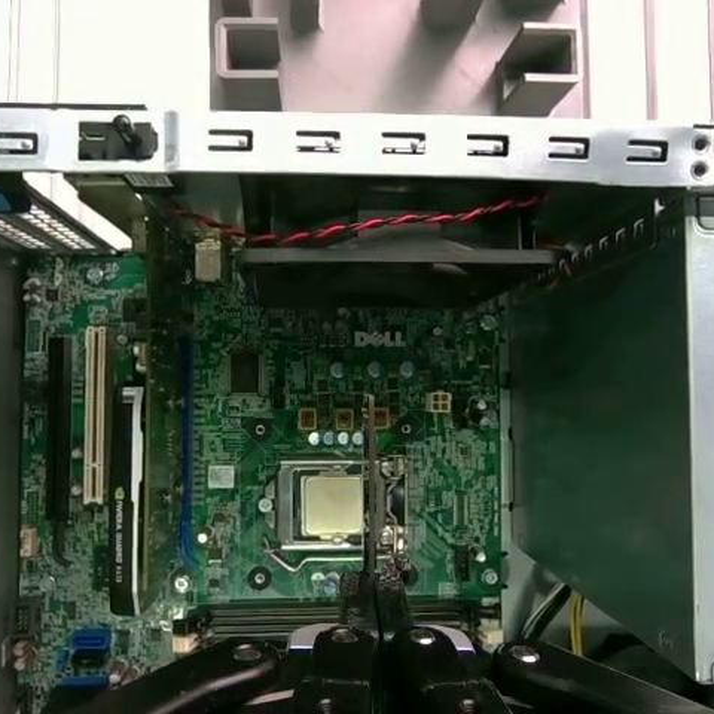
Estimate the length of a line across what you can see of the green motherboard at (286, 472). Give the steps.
True size ≈ 24.2 cm
Edge pixels: (23, 472), (499, 472)
Size in pixels = 499 - 23 = 476 px
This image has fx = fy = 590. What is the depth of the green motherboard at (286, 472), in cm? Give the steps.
Distance from the camera = focal length * true size / size in pixels = 590 * 24.2 / 476 = 30.0 cm
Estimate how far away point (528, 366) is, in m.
0.29
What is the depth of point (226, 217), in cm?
18.5
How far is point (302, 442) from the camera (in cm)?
30.1
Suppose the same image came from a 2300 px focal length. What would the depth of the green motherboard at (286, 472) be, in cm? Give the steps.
Distance from the camera = focal length * true size / size in pixels = 2300 * 24.2 / 476 = 116.9 cm
